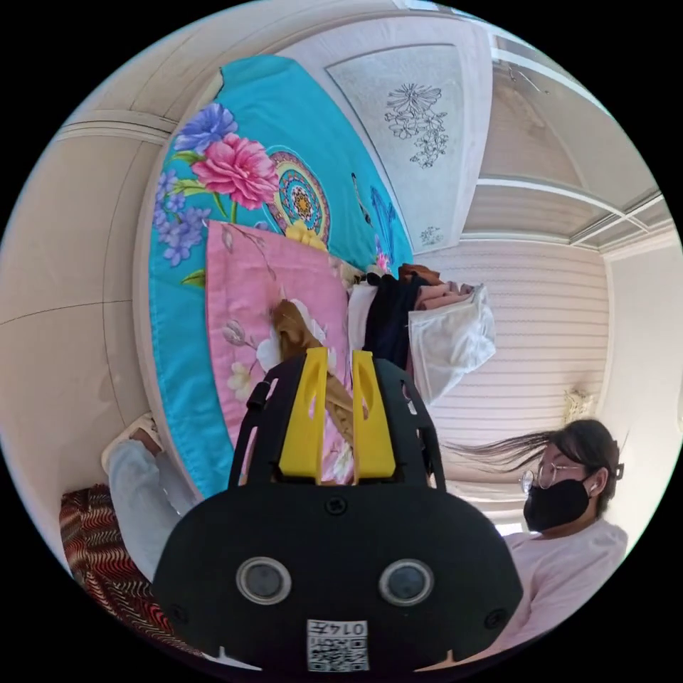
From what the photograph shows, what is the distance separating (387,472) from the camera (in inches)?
2.37

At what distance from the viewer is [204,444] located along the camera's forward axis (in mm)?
196

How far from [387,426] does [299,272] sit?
0.836 feet

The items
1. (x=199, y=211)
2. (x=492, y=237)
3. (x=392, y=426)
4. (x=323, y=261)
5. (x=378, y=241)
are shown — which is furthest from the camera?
(x=492, y=237)

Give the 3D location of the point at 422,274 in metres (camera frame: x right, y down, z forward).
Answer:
(0.175, -0.168, 0.417)

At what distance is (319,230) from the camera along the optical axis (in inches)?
13.44

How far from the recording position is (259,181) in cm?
20.1

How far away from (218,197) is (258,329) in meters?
0.170

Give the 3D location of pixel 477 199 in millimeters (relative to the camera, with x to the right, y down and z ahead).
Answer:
(1223, -1383, 1313)

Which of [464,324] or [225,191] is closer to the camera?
[225,191]

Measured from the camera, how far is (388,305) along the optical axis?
1.244ft

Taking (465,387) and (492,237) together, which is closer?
(492,237)

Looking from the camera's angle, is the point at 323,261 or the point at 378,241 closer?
the point at 323,261

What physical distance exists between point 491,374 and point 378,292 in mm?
2045

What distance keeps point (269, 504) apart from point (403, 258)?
1508 mm

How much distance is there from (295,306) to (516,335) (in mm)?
2228

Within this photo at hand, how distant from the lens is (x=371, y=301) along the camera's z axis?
0.399 m

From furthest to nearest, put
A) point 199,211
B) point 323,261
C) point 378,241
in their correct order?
point 378,241 > point 323,261 > point 199,211

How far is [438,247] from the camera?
1649mm

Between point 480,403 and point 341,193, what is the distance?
2296 mm

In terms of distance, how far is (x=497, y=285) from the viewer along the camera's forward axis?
156.8 centimetres

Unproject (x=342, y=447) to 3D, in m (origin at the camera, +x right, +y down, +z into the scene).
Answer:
(-0.007, 0.222, 0.420)

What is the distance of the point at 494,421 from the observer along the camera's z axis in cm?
180.7
